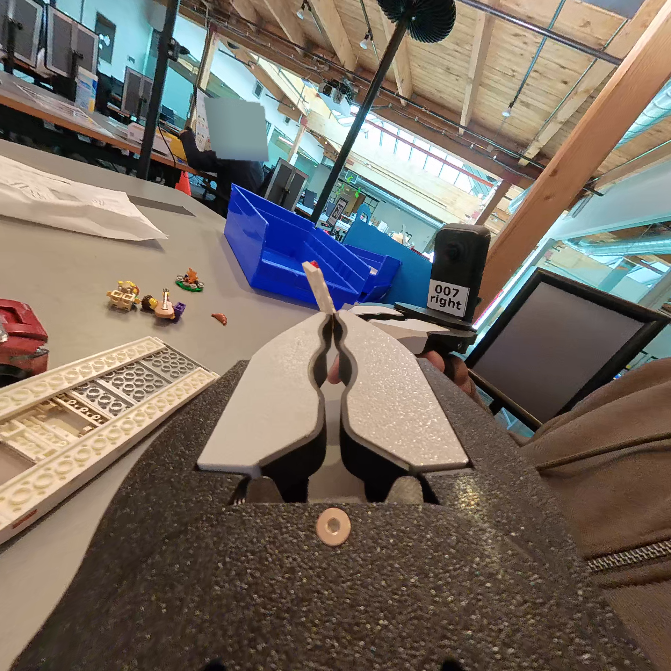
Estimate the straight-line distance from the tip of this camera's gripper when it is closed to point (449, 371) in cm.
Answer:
14.3

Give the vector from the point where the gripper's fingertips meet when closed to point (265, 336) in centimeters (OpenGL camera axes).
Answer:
(-8.4, -1.1, -19.5)

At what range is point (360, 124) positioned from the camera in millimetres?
1427

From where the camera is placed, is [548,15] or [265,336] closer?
[265,336]

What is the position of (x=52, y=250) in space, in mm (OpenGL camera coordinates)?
(-282, 85, -280)

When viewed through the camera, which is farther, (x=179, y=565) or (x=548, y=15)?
(x=548, y=15)

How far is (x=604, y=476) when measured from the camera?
18.5cm

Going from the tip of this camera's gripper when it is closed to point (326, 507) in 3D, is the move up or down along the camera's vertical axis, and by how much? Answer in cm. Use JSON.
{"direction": "down", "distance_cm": 4.2}

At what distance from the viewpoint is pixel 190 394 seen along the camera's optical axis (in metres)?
0.199

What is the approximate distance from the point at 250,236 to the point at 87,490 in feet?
1.318

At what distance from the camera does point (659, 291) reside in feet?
7.254

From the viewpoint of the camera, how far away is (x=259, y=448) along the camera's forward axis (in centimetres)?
6.7

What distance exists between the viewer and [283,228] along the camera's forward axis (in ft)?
2.220

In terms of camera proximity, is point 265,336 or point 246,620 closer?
point 246,620

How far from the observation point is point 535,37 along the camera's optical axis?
9.957 ft

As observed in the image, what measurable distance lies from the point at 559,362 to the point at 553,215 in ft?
4.008

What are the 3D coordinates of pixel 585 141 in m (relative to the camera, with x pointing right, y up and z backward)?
(1.166, 0.904, -1.313)

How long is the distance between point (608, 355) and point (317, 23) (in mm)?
6917

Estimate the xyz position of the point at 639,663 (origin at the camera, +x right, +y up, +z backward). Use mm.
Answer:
(42, -46, -39)

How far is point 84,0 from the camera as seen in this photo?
194.94 inches

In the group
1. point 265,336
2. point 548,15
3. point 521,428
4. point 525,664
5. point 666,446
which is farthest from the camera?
point 548,15

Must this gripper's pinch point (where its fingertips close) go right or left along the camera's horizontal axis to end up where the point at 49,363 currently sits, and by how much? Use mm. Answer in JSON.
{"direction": "left", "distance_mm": 184}

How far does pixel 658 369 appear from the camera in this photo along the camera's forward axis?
0.253 m

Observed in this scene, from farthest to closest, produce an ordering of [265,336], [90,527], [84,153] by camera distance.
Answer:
1. [84,153]
2. [265,336]
3. [90,527]

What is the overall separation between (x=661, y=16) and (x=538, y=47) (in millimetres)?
2784

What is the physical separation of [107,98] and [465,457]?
177.60 inches

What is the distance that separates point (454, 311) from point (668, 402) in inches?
6.49
